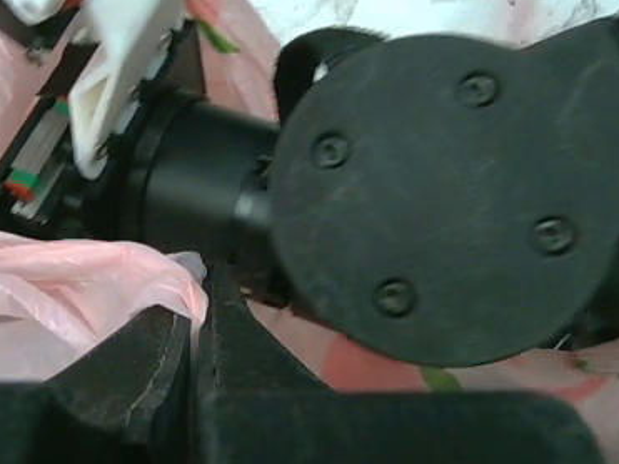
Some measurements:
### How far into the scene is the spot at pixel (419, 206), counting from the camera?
About 4.4 inches

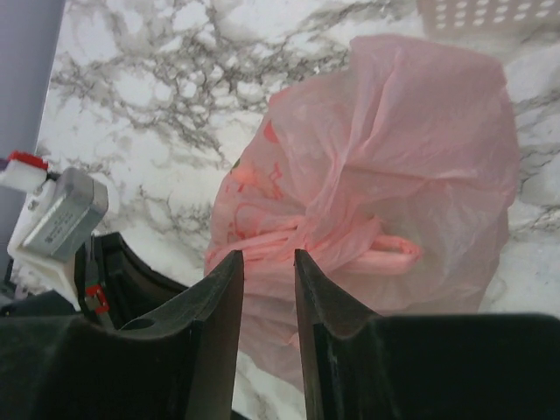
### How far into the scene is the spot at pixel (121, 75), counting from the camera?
About 19.4 inches

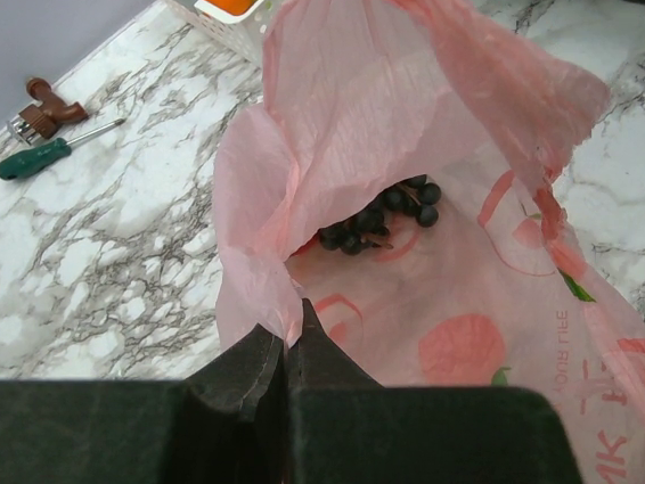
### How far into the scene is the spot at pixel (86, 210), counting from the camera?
About 19.1 inches

